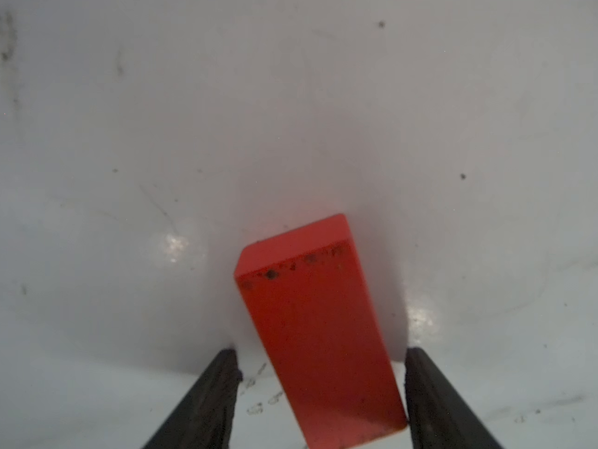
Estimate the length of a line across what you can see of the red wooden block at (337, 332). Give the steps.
Actual span: about 2.8 cm
Edge pixels: (269, 357), (375, 320)
Span in the image = sqrt((375 - 269)^2 + (357 - 320)^2) = 112 px
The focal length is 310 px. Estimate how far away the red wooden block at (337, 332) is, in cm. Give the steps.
Depth = focal length * actual span / span in the image = 310 * 2.8 / 112 = 7.8 cm
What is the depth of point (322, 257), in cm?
7.2
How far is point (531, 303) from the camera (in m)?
0.097
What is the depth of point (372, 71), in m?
0.075
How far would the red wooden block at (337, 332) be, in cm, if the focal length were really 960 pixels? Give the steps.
Depth = focal length * actual span / span in the image = 960 * 2.8 / 112 = 24.0 cm
